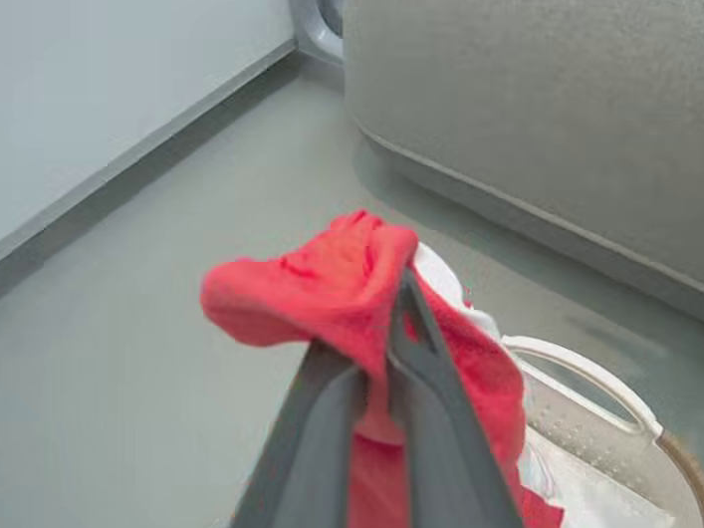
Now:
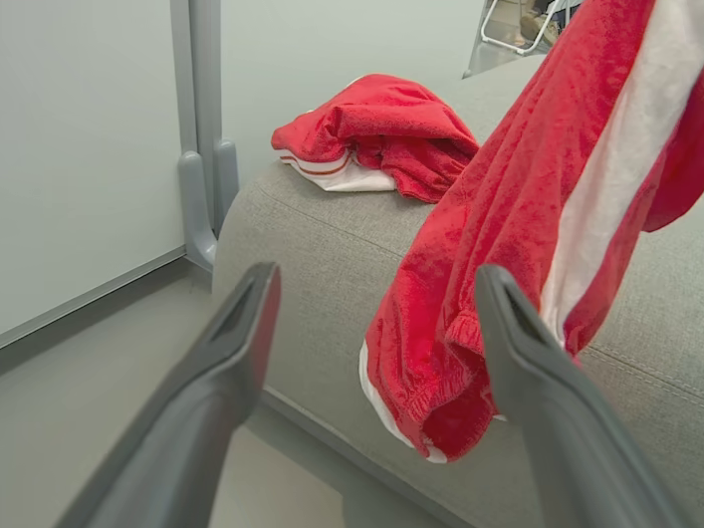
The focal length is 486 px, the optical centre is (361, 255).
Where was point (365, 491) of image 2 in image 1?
[520, 257]
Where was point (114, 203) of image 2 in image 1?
out of view
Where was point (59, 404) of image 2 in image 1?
[211, 203]
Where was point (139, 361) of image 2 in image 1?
[274, 158]
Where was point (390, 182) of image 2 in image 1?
out of view
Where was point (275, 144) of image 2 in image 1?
out of view
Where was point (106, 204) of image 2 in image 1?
out of view
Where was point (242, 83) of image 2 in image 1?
out of view
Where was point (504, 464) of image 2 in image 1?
out of view
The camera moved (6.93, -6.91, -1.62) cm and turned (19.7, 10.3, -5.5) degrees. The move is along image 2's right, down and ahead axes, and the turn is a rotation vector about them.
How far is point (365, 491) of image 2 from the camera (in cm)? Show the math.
Same point in image 1: (520, 257)
Lens distortion: small
Corrected for the turn = (520, 257) rotated by (-19.7, -10.3, 5.5) degrees = (425, 440)
Parallax in x = 425 - 365 = 60 px
Pixels from centre = 425 - 361 = 64 px
Depth = (focal length · move right - pixels from centre · move ahead) / parallax = (486 · 6.93 - 64 · (-1.62)) / 60 = (3367.98 - (-103.68)) / 60 = 3471.66 / 60 = 57.9 cm
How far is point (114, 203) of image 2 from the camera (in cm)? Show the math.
Same point in image 1: out of view, so can't triangulate
Depth ≈ 65.2 cm
